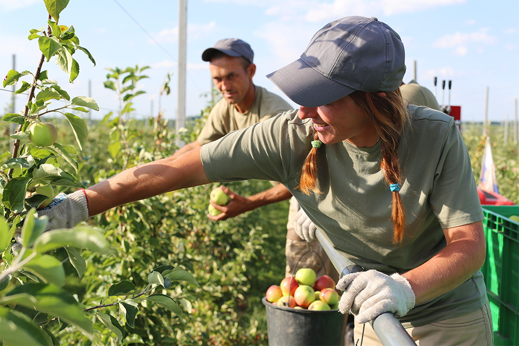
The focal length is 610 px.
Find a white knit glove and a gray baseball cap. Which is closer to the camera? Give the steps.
White knit glove: pixel (374, 295), depth ≈ 104.0 cm
Gray baseball cap: pixel (344, 62), depth ≈ 114.7 cm
Comparison: 104.0 < 114.7
Answer: white knit glove
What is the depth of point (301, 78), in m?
1.19
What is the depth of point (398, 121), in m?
1.22
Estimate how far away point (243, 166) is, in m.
1.30
